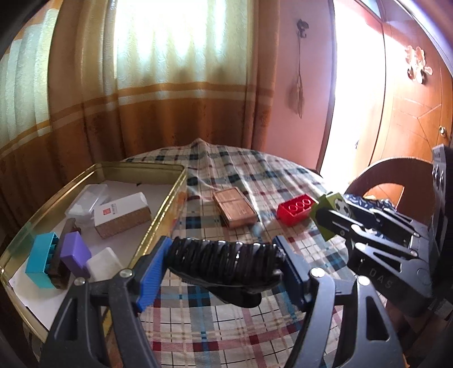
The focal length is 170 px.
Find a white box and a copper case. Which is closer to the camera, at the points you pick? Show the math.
White box: pixel (121, 215), depth ≈ 18.5 cm
Copper case: pixel (234, 208), depth ≈ 23.6 cm
Comparison: 18.5 < 23.6
Closer to the camera: white box
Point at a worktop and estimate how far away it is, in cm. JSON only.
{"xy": [255, 334], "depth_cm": 11.1}
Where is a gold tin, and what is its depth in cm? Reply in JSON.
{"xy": [166, 215], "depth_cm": 18.8}
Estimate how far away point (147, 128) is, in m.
0.62
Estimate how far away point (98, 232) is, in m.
0.17
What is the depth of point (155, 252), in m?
0.09
